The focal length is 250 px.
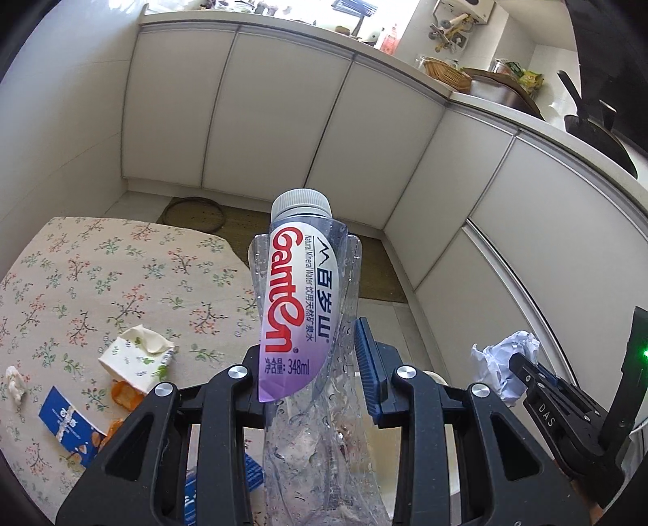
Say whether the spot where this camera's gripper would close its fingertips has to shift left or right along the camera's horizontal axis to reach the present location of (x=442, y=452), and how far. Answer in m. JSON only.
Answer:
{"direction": "right", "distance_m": 0.029}

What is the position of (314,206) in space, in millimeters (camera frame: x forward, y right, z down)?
(115, -5, -27)

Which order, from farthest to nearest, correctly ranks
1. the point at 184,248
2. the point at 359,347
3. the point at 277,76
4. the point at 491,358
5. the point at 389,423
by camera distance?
the point at 277,76, the point at 184,248, the point at 491,358, the point at 359,347, the point at 389,423

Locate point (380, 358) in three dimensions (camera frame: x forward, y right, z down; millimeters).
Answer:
(88, 21, 35)

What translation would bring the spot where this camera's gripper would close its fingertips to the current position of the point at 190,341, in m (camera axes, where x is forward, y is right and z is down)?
(0.153, -0.175, 0.066)

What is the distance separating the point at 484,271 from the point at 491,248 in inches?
2.49

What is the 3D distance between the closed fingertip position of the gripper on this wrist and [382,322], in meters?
0.723

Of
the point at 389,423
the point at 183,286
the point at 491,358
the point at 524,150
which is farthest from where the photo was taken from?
the point at 524,150

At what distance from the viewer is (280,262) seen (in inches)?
3.36

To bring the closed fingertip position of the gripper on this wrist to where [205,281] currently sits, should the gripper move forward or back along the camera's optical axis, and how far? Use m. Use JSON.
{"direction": "forward", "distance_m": 0.230}

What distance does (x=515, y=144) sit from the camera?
46.5 cm

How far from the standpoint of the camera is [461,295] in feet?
2.044

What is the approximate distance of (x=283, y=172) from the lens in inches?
34.99

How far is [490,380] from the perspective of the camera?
177 mm

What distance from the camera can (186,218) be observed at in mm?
844

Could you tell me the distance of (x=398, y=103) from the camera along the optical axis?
0.738m

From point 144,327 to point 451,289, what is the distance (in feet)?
2.393

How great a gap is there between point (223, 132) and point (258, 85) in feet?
0.679

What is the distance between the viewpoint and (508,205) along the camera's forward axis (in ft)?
1.629

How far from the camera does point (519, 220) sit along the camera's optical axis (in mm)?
462

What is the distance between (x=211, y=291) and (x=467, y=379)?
0.632 metres

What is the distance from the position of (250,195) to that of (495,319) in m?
0.928

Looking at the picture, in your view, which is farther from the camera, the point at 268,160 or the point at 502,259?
the point at 268,160

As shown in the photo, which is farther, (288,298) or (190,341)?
(190,341)

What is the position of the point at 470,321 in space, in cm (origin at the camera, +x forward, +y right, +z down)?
(57.2, 39.0, 15.2)

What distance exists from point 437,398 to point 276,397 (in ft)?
0.161

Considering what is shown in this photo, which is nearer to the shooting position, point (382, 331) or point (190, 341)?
point (190, 341)
